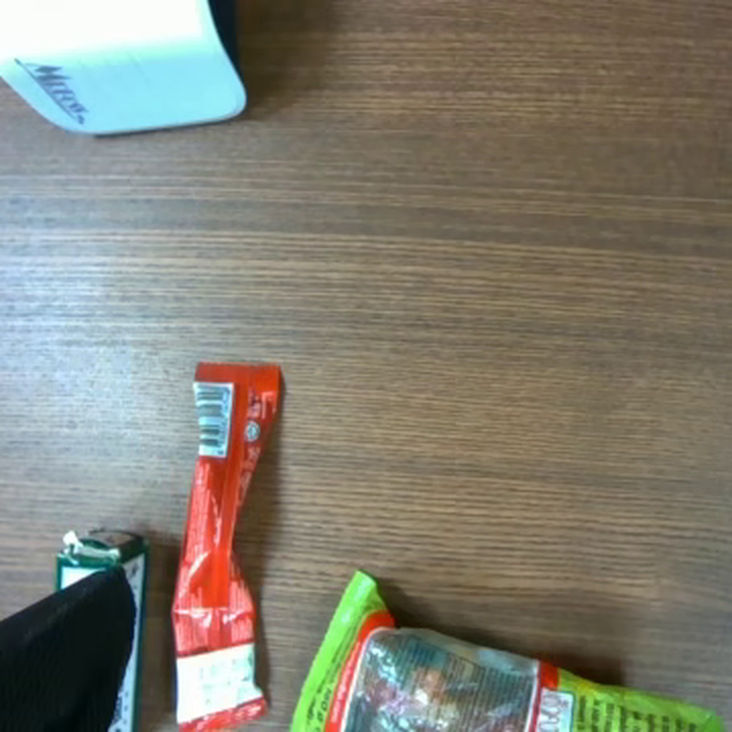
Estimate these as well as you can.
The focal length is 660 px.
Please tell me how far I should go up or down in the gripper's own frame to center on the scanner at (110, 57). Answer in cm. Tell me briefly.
You'd move 7 centimeters up.
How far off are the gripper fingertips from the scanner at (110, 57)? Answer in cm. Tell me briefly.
Distance from the fingertips to the scanner at (110, 57): 24 centimeters.
